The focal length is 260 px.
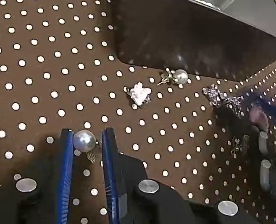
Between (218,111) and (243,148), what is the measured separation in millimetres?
41

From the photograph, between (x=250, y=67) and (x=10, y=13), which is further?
(x=250, y=67)

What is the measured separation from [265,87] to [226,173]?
12.9 centimetres

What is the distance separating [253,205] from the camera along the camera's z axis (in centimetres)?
20.0

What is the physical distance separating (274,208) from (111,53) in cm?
20.8

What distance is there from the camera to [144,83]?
0.592ft

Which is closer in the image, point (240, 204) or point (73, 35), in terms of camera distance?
point (73, 35)

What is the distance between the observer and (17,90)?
0.132 metres

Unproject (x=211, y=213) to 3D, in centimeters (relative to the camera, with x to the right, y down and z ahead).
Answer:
(2.4, 3.3, 7.7)

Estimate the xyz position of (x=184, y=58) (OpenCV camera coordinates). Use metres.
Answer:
(0.034, -0.037, 0.181)

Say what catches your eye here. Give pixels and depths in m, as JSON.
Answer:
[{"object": "pearl earring", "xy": [84, 140], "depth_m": 0.131}, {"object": "white charm", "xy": [138, 93], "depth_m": 0.165}, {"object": "dark metal box", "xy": [189, 8], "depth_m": 0.129}]

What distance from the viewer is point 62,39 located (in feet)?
0.516

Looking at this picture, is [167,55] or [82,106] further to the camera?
[167,55]

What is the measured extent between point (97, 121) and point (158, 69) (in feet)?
0.218

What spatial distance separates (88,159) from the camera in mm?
141

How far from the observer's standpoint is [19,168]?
120mm

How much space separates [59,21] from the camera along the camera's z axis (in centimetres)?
16.1

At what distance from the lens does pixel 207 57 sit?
0.185 meters
